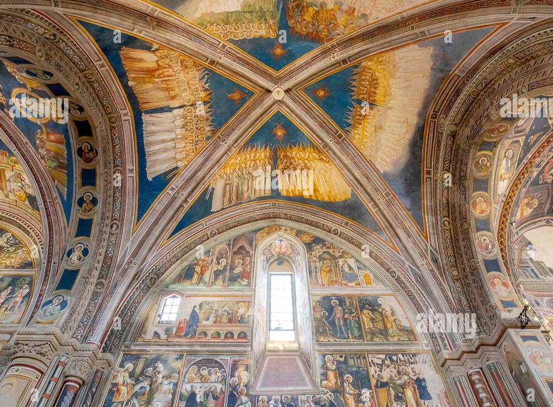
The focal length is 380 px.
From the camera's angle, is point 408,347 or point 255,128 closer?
point 408,347

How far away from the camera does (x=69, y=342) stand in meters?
8.44

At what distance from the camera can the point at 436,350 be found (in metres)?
9.38

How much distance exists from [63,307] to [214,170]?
18.7 feet

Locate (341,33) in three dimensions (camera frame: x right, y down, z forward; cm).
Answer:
(174, -455, 1026)

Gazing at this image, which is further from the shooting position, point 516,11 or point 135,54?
point 135,54

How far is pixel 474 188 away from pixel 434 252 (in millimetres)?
2054

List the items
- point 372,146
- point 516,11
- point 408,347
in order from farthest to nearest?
point 372,146 > point 408,347 > point 516,11

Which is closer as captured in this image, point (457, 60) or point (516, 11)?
point (516, 11)

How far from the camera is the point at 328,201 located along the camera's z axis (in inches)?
521

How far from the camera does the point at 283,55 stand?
11.0m

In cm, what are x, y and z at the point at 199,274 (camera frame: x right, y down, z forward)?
(-241, 226, 1208)

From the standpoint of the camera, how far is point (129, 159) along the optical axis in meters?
11.1

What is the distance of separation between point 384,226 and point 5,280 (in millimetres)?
11424

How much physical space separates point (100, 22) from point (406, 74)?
25.5 feet

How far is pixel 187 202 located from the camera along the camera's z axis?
12.3m

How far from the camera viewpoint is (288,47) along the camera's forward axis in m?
10.7

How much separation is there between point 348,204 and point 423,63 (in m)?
4.89

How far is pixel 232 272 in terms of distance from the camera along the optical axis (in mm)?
12184

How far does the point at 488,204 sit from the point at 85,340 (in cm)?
1069

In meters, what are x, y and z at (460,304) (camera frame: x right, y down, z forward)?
(4.64, 2.54, 9.51)

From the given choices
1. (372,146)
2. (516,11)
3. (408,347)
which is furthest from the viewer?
(372,146)

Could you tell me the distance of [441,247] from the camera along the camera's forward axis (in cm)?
1059
